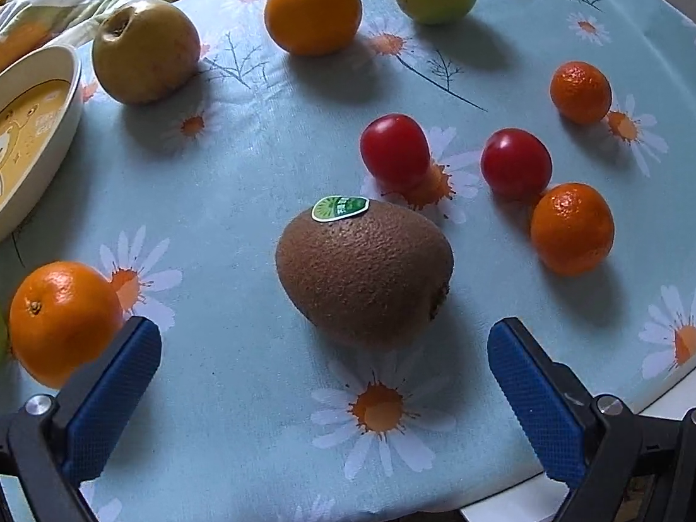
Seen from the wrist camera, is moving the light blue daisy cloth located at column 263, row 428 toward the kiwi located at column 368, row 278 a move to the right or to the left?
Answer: right
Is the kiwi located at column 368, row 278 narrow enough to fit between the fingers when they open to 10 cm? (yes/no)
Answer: yes
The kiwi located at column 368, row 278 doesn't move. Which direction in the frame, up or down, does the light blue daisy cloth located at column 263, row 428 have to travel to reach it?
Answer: up
